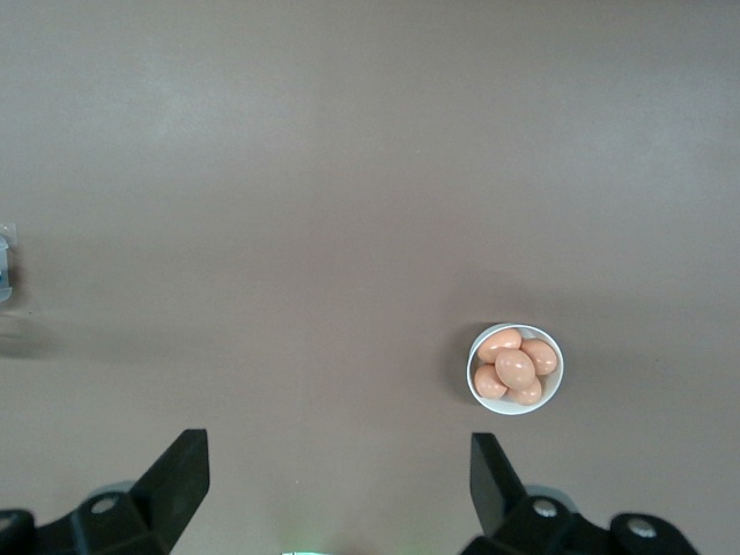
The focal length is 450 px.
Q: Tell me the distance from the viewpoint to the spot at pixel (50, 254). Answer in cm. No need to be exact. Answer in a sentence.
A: It's about 58 cm away.
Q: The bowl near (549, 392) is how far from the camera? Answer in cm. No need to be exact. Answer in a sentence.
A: The camera is 56 cm from the bowl near (549, 392).
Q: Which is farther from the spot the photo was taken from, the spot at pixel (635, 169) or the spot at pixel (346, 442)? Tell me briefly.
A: Farther: the spot at pixel (346, 442)
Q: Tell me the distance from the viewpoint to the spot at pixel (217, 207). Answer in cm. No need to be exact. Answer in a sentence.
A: I'd say 56 cm.
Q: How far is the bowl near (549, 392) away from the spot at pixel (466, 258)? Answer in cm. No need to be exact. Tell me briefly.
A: Approximately 20 cm.
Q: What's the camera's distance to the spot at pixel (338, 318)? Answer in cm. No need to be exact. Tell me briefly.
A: Close to 59 cm.
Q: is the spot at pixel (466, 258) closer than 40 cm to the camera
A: no
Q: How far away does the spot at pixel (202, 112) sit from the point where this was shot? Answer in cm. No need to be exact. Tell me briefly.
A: 54 cm from the camera.
